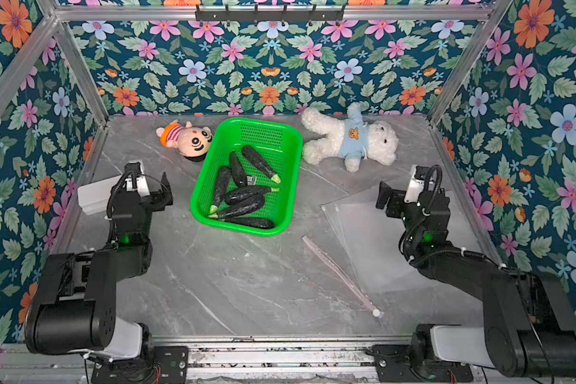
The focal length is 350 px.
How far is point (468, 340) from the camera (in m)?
0.552
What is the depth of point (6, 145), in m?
0.808
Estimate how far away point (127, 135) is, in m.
1.181
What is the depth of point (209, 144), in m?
1.050
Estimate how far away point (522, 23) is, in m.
0.874
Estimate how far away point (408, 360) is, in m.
0.743
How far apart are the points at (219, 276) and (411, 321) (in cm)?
46.4
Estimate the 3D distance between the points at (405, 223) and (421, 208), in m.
0.088
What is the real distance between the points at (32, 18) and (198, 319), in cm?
85.6
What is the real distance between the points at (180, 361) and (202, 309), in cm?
11.5
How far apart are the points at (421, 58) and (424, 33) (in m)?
0.086
